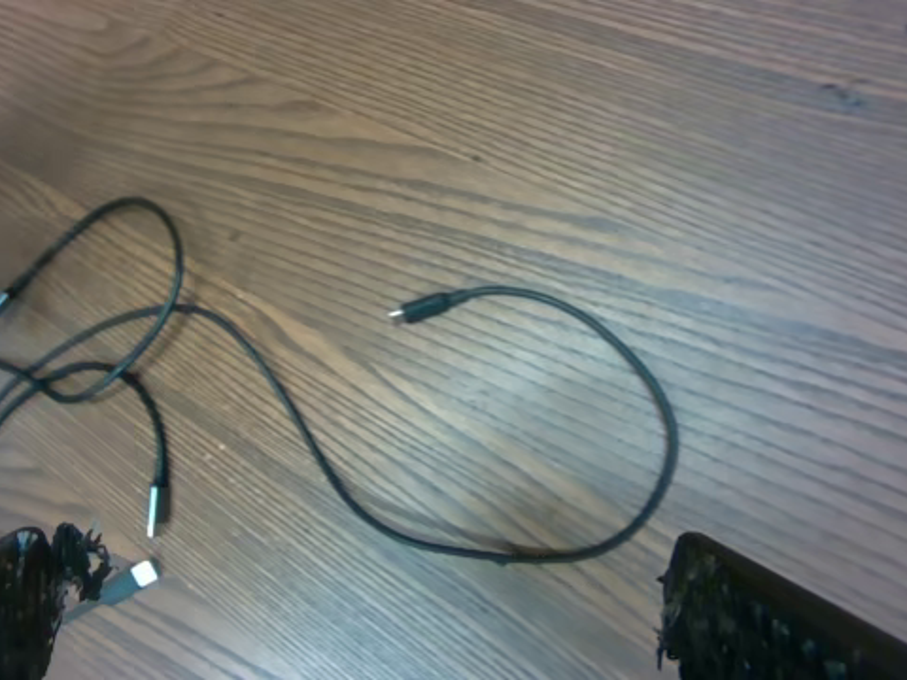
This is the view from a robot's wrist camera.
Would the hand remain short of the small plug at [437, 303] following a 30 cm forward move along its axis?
No

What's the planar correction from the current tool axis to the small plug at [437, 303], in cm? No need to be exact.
Right by 3 cm, down by 4 cm

